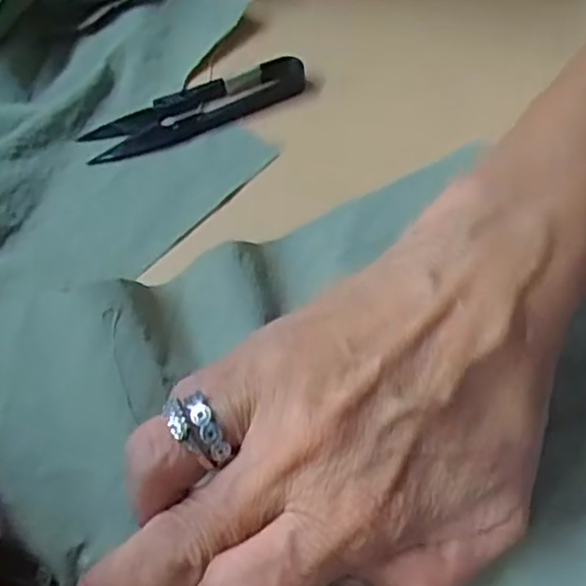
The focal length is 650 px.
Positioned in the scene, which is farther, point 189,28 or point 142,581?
point 189,28

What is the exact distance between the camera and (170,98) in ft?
0.90

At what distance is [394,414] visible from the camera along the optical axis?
5.88 inches

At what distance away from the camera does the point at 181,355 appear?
0.666 feet

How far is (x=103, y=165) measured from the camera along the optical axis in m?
0.26

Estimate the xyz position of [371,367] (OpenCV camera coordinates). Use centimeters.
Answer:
(1.8, 1.7, 15.3)

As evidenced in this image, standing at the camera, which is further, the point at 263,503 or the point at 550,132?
the point at 550,132

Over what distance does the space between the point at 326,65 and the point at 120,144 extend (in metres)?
0.10

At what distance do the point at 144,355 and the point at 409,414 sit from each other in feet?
0.28

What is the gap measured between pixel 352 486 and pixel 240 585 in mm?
31

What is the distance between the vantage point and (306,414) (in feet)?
0.48

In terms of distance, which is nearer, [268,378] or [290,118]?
[268,378]

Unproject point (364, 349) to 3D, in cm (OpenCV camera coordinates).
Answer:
(1.7, 1.4, 15.8)

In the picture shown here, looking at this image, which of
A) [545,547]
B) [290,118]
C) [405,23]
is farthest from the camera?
[405,23]

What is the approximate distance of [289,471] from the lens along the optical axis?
5.75 inches

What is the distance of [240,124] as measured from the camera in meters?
0.27

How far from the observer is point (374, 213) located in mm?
238

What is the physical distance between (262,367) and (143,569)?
0.05 meters

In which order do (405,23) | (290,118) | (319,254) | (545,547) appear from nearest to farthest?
(545,547) → (319,254) → (290,118) → (405,23)

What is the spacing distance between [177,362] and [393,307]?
0.07 m

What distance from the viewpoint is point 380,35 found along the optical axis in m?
0.33

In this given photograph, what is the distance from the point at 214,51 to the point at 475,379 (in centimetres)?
20.9

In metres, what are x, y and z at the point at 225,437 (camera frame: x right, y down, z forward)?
(-0.016, 0.034, 0.152)
